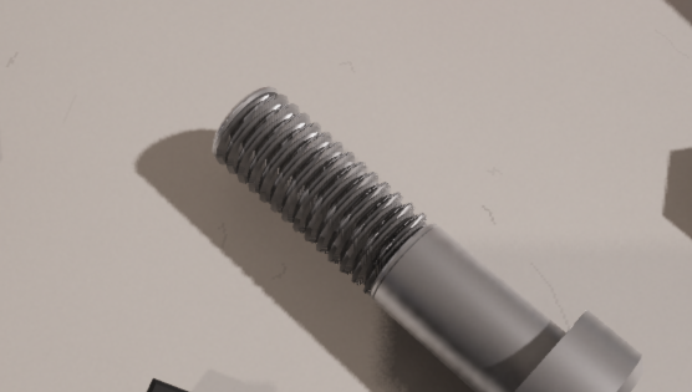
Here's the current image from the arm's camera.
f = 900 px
Which sits closer to the camera, the spot at <624, 308> or the bolt at pixel <436, 289>, in this frame?
Answer:
The bolt at pixel <436, 289>
More than 12 centimeters between the camera and the spot at <189, 112>? Yes or no?
Answer:
Yes
quick check: the spot at <493, 92> or the spot at <468, 375> closer to cam?
Answer:
The spot at <468, 375>
Say the depth of the spot at <137, 198>.
Answer:
19.3 centimeters
I'd like the distance from the camera to the spot at <305, 35>.
Answer:
22.2 centimeters
